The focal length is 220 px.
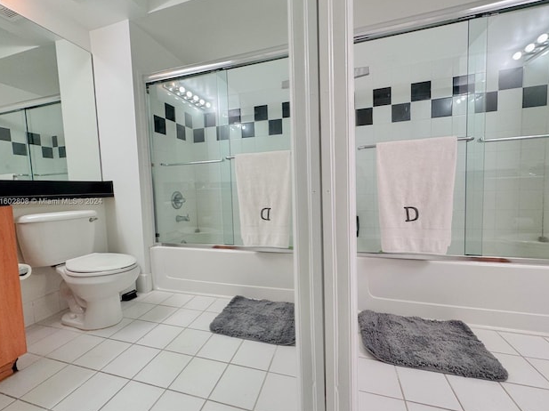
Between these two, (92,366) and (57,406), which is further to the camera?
(92,366)

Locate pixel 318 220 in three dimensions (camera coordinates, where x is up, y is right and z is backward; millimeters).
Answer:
(-29, 88, -438)

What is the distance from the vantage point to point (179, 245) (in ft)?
5.47

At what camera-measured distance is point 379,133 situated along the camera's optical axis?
1.77 meters

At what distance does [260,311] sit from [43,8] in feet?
7.59

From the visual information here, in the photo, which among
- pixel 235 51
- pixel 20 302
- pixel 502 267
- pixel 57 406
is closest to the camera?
pixel 57 406

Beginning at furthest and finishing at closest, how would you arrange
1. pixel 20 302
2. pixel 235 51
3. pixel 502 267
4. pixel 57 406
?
pixel 235 51
pixel 502 267
pixel 20 302
pixel 57 406

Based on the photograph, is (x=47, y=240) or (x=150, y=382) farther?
(x=47, y=240)

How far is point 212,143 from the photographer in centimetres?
190

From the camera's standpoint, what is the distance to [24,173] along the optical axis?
136 centimetres

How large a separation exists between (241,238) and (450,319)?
4.20ft

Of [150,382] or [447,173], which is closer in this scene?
[150,382]

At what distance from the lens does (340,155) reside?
16.4 inches

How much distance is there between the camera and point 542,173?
4.76ft

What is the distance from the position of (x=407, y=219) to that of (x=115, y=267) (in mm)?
1596

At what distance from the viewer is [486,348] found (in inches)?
39.5

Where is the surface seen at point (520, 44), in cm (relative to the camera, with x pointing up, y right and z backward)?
(106, 163, -144)

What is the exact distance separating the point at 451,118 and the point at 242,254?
1.79m

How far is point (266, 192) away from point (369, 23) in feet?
4.63

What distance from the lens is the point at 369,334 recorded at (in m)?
1.10

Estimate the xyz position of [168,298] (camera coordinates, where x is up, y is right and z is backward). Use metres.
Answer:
(-0.66, -0.75, -1.56)

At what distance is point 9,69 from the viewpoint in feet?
4.38

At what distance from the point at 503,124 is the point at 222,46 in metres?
2.23
